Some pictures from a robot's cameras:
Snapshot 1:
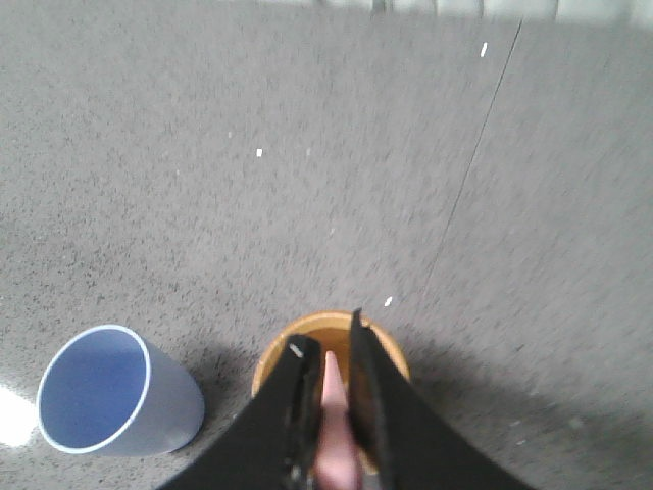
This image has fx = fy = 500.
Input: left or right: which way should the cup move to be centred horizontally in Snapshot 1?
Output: right
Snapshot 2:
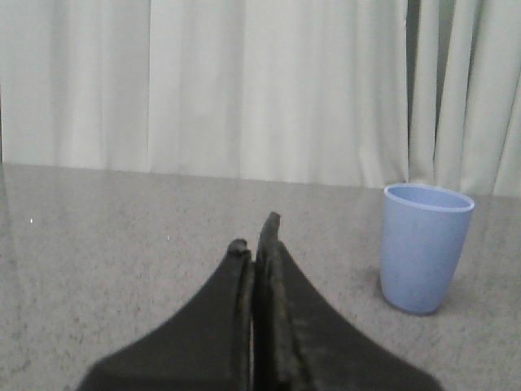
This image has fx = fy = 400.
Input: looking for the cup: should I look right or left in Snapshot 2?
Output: right
